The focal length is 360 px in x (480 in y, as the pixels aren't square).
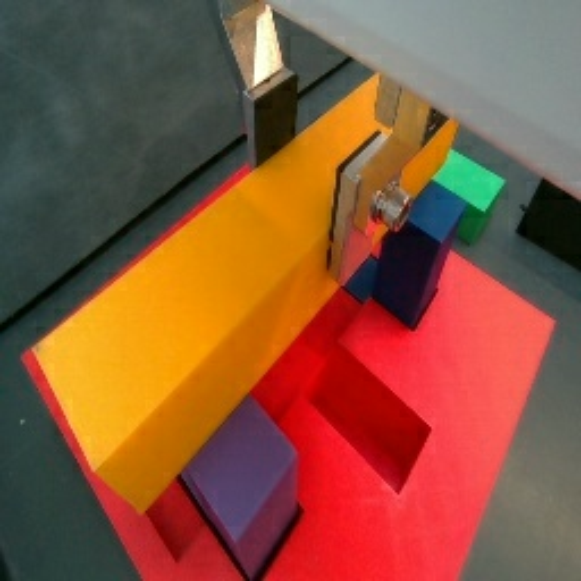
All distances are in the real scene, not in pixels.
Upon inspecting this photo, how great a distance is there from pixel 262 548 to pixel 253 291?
0.085 meters

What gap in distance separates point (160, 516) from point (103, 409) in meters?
0.106

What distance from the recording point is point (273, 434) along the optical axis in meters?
0.127

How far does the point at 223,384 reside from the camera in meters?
0.113

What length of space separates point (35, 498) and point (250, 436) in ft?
0.600

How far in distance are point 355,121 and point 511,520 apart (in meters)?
0.200

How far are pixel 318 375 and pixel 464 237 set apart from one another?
19.6 cm

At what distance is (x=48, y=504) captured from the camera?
220mm

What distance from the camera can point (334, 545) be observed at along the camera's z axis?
6.28 inches

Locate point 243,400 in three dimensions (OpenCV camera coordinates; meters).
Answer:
(-0.015, 0.030, 0.134)

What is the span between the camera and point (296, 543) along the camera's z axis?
0.524ft

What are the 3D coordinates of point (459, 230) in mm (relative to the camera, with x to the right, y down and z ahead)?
(162, -43, 325)

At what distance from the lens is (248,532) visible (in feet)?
0.383

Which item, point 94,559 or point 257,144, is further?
point 94,559

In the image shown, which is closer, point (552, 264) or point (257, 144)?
point (257, 144)

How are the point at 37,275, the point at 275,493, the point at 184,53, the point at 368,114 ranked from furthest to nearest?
the point at 184,53, the point at 37,275, the point at 368,114, the point at 275,493

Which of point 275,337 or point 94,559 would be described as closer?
point 275,337

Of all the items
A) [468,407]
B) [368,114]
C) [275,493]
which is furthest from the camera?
[468,407]

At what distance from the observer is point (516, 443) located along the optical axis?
0.772 feet

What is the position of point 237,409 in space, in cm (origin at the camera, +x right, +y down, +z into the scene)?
(-1.7, 3.3, 13.2)

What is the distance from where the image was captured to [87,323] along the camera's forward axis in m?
0.103

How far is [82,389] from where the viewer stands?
0.093 meters

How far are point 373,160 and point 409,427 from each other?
13.4cm
